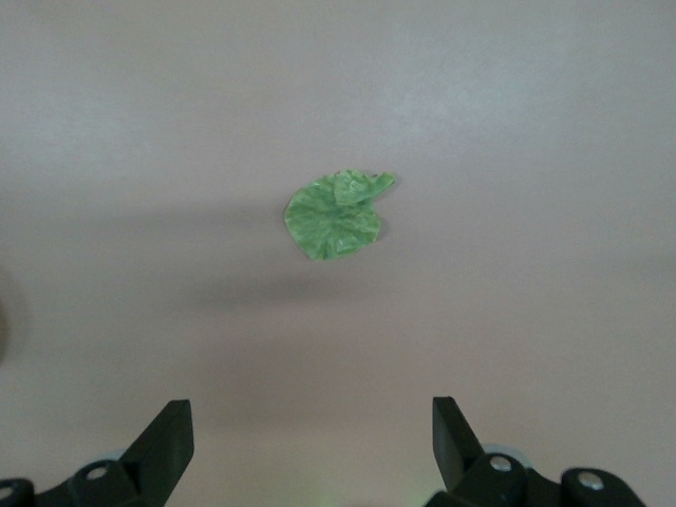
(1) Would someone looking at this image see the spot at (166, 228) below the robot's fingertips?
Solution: No.
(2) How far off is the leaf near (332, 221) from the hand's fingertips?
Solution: Around 364 mm to the leaf near (332, 221).
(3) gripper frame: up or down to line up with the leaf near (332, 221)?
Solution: Move the gripper up.
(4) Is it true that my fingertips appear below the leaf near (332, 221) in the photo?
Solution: Yes.
